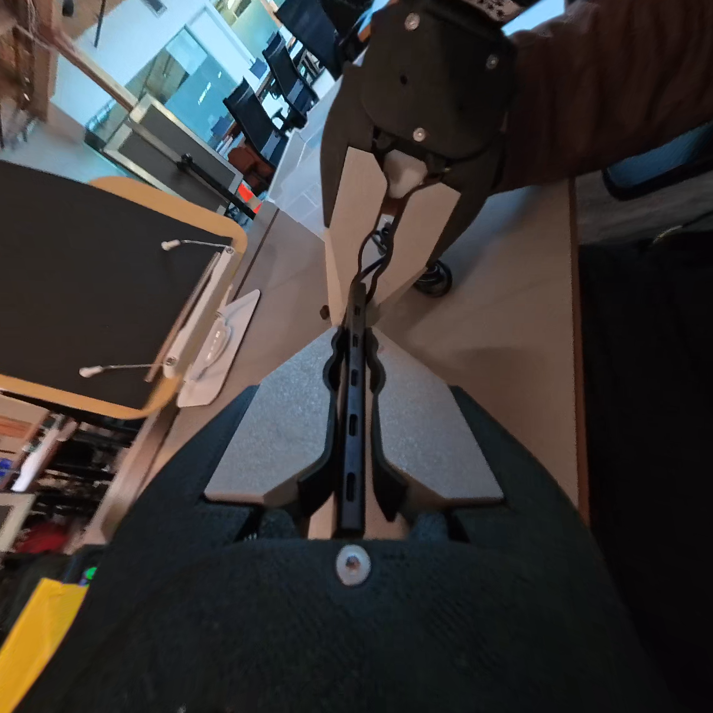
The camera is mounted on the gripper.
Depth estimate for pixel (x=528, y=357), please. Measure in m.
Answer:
It's about 0.19 m away.
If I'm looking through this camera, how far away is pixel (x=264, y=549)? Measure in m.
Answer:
Close to 0.05 m.
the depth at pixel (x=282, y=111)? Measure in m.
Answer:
3.45 m or so.
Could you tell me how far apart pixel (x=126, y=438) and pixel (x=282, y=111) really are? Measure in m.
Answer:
About 3.76 m apart.
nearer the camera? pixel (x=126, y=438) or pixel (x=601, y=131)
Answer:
Pixel (x=601, y=131) is nearer.
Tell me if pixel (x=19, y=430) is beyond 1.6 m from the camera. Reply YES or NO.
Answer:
YES
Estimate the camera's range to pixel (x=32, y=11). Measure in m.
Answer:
That's 3.61 m.
